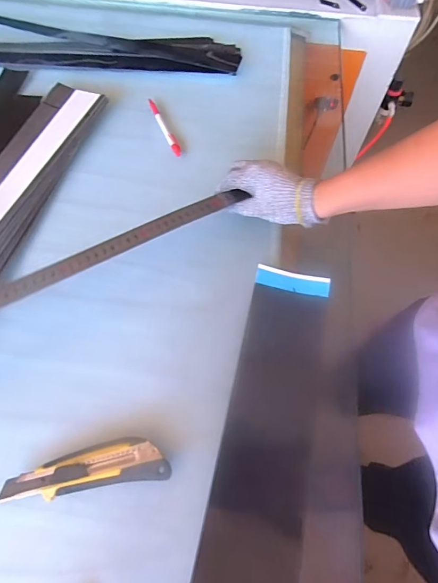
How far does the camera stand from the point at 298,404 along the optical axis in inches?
41.53

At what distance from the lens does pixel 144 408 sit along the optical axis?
18.96 inches

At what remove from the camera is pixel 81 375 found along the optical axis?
0.503 metres

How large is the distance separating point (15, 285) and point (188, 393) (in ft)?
0.752

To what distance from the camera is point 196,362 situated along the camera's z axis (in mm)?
505

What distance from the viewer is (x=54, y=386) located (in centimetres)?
50.1

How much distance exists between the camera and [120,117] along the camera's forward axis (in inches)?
25.34

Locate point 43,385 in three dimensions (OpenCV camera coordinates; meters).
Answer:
(-0.207, 0.106, 0.503)

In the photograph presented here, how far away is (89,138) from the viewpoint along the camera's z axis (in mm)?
621

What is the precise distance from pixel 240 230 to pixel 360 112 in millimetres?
643

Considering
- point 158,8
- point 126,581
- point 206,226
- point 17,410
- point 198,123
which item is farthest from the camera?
point 158,8

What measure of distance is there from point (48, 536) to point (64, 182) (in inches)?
17.05

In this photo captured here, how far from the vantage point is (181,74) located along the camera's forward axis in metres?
0.670

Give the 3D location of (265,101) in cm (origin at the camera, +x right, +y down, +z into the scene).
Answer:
(8.1, -33.4, 66.0)

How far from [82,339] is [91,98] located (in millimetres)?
399

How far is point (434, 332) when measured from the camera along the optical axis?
416 mm

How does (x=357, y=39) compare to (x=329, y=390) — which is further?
(x=329, y=390)

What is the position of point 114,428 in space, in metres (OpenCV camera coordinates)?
(-0.115, 0.146, 0.474)

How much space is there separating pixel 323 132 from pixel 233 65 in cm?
64.1

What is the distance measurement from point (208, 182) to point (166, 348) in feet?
0.836

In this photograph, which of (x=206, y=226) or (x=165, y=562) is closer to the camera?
(x=165, y=562)

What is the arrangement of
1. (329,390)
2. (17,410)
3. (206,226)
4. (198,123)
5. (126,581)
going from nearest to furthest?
1. (126,581)
2. (17,410)
3. (206,226)
4. (198,123)
5. (329,390)

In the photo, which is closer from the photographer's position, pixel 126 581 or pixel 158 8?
pixel 126 581
